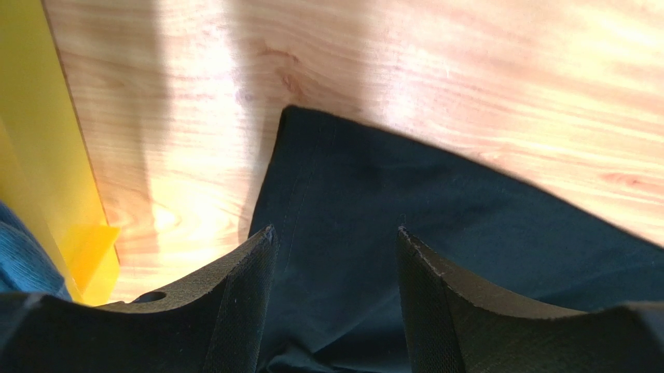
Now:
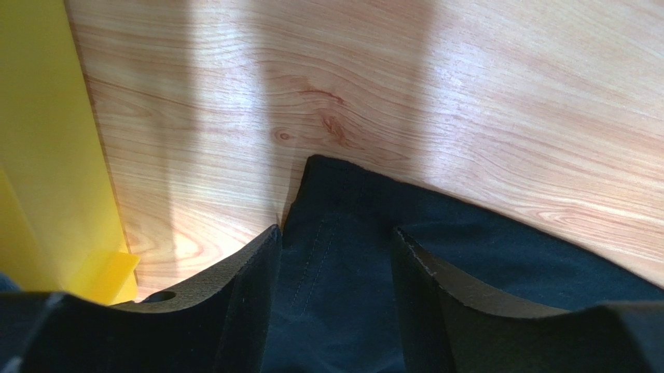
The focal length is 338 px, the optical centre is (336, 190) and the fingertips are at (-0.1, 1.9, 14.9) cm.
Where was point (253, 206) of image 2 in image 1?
[227, 170]
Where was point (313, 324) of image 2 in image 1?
[297, 278]
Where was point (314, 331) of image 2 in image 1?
[299, 287]
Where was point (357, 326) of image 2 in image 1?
[339, 278]
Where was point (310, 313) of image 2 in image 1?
[293, 267]
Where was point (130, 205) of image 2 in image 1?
[108, 179]
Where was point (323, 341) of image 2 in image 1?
[308, 296]
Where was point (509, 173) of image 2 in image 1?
[449, 117]
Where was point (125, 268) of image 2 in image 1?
[105, 241]
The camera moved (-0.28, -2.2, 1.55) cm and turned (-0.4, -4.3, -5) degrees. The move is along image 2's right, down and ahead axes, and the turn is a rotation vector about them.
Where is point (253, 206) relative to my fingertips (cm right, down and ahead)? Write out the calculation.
Match in image 1: (227, 170)
Lens distortion: small
Corrected for the turn = (227, 170) rotated by (0.4, 4.3, 5) degrees = (257, 160)
Shift in y = 160 - 206 = -46 px
Pixels from centre = 160 - 190 = -30 px
Depth = (focal length * move down - pixels from centre * move ahead) / shift = (338 * (-2.2) - (-30) * 1.55) / (-46) = (-743.6 - (-46.5)) / (-46) = -697.1 / (-46) = 15.2 cm
Right of the camera = (x - centre x) * depth / focal length = (253 - 336) * 15.2 / 338 = -3.7 cm
Down from the camera = (y - centre y) * depth / focal length = (206 - 190) * 15.2 / 338 = 0.7 cm
Offset = (right, down, depth) - fingertips = (-3.7, 0.7, 15.2) - (-0.1, 1.9, 14.9) = (-3.6, -1.2, 0.3) cm
Between the fingers? maybe
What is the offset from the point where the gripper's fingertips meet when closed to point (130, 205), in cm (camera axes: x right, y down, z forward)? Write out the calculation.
Match in image 1: (108, 179)
Lens distortion: small
Corrected for the turn = (108, 179) rotated by (0.4, 4.3, 5) degrees = (145, 159)
Shift in y = 159 - 205 = -46 px
Pixels from centre = 159 - 190 = -31 px
Depth = (focal length * move down - pixels from centre * move ahead) / shift = (338 * (-2.2) - (-31) * 1.55) / (-46) = (-743.6 - (-48.05)) / (-46) = -695.55 / (-46) = 15.1 cm
Right of the camera = (x - centre x) * depth / focal length = (130 - 336) * 15.1 / 338 = -9.2 cm
Down from the camera = (y - centre y) * depth / focal length = (205 - 190) * 15.1 / 338 = 0.7 cm
Offset = (right, down, depth) - fingertips = (-9.2, 0.7, 15.1) - (-0.1, 1.9, 14.9) = (-9.1, -1.2, 0.2) cm
Between the fingers? no
